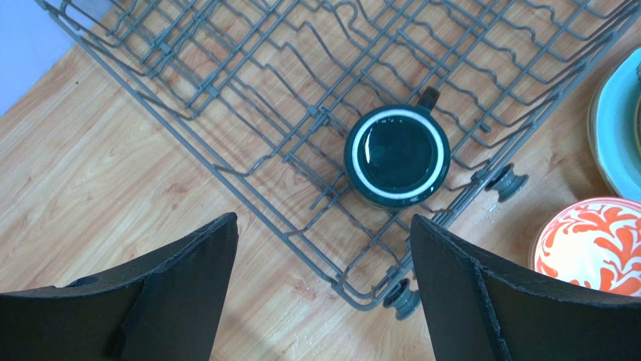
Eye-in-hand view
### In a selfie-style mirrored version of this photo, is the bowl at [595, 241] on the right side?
No

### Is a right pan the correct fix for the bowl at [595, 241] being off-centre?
Yes

